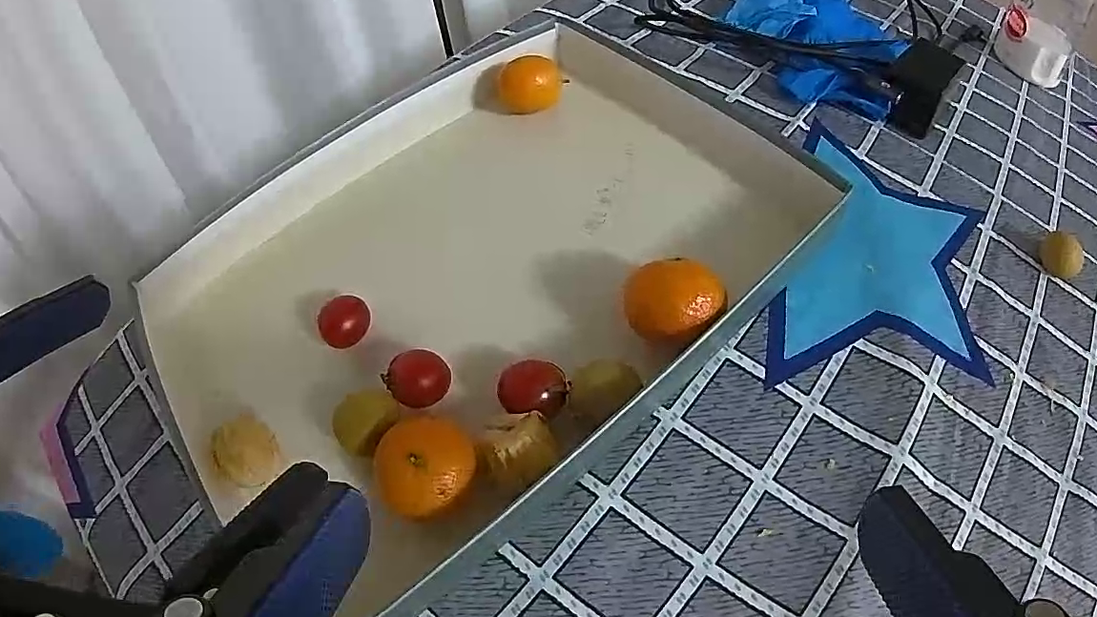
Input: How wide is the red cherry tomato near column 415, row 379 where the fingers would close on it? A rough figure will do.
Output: From the image, the width of the red cherry tomato near column 415, row 379 is estimated at 23 mm.
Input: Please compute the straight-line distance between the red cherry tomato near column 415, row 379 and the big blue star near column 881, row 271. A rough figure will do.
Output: Measured point to point, the red cherry tomato near column 415, row 379 and the big blue star near column 881, row 271 are 212 mm apart.
